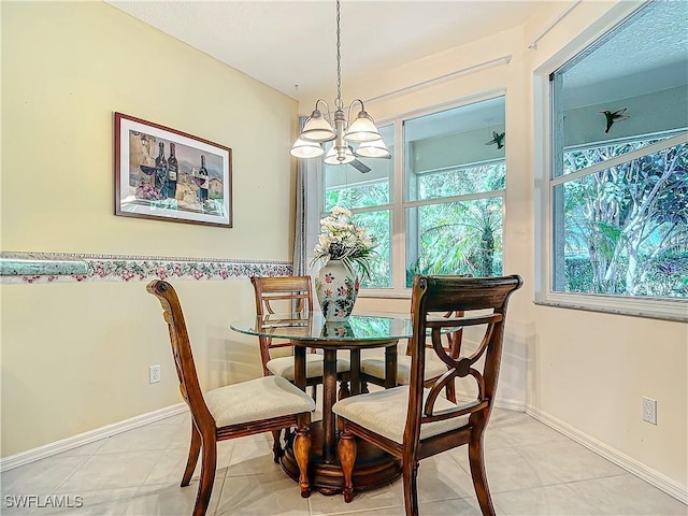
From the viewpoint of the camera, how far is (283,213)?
12.2ft

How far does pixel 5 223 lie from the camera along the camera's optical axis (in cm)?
199

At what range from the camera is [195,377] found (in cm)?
146

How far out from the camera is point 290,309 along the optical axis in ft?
12.2

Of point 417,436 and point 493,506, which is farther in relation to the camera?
point 493,506

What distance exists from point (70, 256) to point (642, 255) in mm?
3058

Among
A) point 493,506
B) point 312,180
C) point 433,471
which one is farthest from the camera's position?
point 312,180

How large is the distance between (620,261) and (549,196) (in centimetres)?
71

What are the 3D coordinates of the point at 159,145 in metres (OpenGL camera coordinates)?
(-1.25, 0.76, -2.68)

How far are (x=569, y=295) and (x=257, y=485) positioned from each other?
83.7 inches

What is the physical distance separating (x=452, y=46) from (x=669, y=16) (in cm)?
142

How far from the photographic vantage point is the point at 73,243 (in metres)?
2.25

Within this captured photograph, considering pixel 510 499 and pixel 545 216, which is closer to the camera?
pixel 510 499

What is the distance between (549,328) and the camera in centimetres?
254

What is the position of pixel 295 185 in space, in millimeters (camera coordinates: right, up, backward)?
(-473, 701, -3820)

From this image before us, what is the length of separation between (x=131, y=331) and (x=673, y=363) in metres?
2.91

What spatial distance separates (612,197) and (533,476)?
5.04 ft

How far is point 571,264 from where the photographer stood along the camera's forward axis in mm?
2543

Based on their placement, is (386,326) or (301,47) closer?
(386,326)

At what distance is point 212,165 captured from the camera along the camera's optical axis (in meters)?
3.05

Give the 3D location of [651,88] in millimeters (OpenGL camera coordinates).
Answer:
(1596, 877, -2049)

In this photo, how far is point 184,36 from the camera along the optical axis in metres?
2.80

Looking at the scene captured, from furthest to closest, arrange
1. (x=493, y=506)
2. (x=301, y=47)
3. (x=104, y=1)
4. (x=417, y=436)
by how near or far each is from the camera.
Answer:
(x=301, y=47) → (x=104, y=1) → (x=493, y=506) → (x=417, y=436)
